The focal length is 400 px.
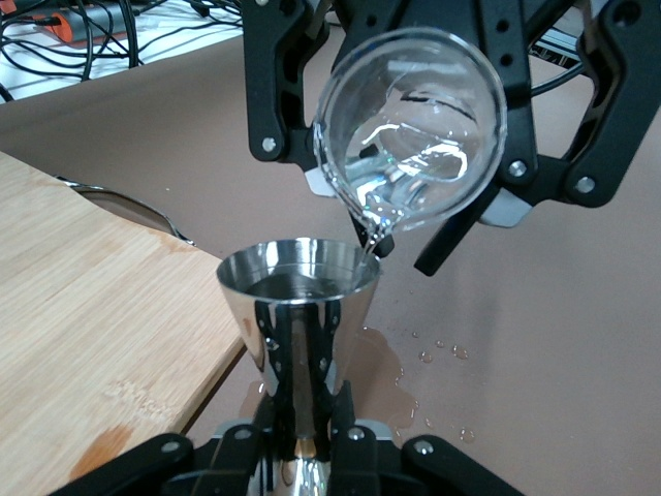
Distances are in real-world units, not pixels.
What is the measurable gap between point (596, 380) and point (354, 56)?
269 mm

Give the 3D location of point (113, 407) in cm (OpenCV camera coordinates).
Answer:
(-9.6, 6.7, 17.2)

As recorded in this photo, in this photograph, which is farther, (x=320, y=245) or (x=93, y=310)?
(x=93, y=310)

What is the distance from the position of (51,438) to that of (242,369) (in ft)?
0.283

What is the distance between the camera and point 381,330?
258mm

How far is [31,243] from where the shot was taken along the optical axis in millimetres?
224

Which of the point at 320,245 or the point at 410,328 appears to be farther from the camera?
the point at 410,328

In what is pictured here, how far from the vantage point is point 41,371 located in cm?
17.6

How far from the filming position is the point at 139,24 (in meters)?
0.538

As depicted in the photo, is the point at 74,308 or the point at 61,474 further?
the point at 74,308

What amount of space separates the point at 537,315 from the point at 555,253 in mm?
96

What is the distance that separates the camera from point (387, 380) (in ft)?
0.759

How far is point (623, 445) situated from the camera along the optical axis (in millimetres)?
237

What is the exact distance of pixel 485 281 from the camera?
1.038 feet

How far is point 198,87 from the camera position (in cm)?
44.3

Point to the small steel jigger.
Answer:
(297,300)

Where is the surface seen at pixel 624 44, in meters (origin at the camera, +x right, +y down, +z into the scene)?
(0.089, -0.063, 0.122)

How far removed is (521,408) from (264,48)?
0.776 ft

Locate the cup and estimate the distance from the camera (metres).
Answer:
[414,145], 0.129 metres
